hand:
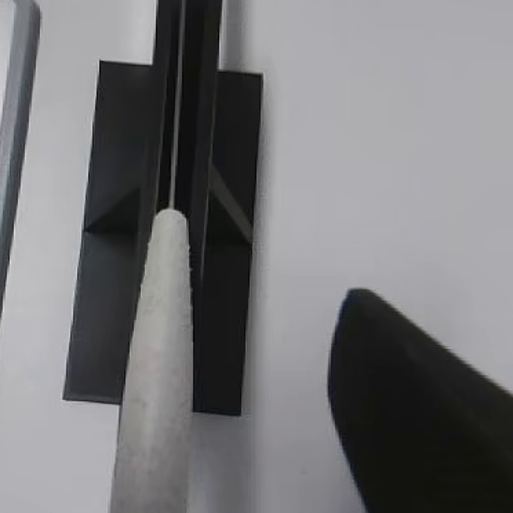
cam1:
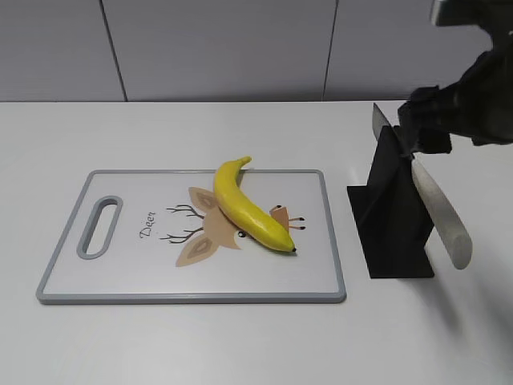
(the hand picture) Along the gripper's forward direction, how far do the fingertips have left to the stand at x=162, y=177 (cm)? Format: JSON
{"value_cm": 7.7}
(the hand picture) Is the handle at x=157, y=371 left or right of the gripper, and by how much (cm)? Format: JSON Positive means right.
{"right_cm": 0.1}
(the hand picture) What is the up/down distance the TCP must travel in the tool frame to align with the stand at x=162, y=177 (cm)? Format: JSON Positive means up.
{"up_cm": 0.2}
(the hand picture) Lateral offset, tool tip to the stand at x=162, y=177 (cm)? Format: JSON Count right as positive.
{"right_cm": 0.3}
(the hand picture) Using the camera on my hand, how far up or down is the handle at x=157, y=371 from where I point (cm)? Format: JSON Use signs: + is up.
{"up_cm": -3.3}
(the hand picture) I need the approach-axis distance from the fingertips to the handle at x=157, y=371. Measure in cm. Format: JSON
{"value_cm": 3.5}
